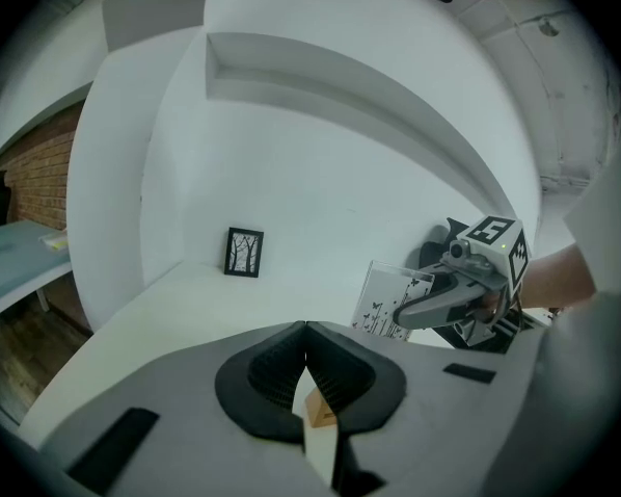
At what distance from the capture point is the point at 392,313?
0.488 feet

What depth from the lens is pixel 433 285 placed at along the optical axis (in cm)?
17.3

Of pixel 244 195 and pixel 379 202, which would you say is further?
pixel 379 202

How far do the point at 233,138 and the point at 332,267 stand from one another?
0.565m

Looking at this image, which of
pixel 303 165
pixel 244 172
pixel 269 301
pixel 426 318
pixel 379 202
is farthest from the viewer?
pixel 379 202

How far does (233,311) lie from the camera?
32.1cm

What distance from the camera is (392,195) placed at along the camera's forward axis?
1.898ft

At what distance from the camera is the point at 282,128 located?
426 mm

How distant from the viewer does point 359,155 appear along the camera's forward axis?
508mm

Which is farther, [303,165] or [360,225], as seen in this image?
[360,225]

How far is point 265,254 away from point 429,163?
833mm

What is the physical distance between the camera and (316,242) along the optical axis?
0.552 meters

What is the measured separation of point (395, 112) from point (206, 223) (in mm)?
829

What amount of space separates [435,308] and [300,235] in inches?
17.57

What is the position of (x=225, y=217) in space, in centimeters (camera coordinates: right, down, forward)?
(-27.1, -9.8, 45.9)

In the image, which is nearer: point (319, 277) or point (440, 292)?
point (440, 292)

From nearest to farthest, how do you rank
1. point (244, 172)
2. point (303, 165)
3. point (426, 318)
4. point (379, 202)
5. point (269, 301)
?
point (426, 318)
point (269, 301)
point (244, 172)
point (303, 165)
point (379, 202)

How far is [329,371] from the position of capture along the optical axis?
0.079m

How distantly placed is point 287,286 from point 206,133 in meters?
0.566

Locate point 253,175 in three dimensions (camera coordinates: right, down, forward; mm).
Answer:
(-177, -231, 447)

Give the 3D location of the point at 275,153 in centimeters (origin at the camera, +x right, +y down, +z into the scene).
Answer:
(-10.9, -30.3, 44.4)

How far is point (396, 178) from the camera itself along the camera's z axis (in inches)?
22.21

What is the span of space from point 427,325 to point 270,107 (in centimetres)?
64.9
